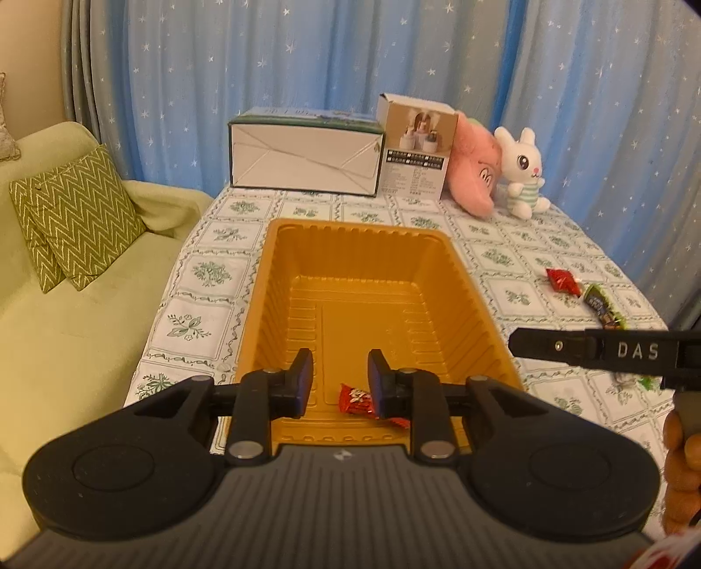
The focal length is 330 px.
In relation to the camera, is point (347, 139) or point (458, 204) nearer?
point (347, 139)

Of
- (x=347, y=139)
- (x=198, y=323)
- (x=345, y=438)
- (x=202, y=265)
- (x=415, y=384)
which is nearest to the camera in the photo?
(x=415, y=384)

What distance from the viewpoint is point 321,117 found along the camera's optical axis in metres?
0.574

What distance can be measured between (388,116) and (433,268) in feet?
1.007

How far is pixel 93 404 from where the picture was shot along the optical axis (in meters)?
0.535

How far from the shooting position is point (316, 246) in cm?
37.9

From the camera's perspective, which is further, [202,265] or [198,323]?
[202,265]

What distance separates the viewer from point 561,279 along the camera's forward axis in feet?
1.348

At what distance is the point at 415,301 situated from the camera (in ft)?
1.248

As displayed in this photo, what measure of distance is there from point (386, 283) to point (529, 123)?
0.648 metres

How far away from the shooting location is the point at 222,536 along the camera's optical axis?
3.6 cm

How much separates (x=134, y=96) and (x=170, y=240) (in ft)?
1.869

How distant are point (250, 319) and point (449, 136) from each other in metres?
0.494

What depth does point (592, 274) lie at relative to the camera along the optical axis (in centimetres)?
47.2

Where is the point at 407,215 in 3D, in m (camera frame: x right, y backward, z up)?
(0.113, -0.551, 0.107)

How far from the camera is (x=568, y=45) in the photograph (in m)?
0.507

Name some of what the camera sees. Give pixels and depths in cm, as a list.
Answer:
- white bunny plush (522, 175): 55.8 cm
- orange plastic tray (364, 245): 38.1 cm
- smaller carton (416, 147): 55.4 cm
- pink plush (476, 177): 57.5 cm
- red candy (562, 280): 40.8 cm
- zigzag cushion (72, 215): 73.0 cm

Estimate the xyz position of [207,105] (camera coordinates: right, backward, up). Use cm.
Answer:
(-42.9, -87.8, 54.8)
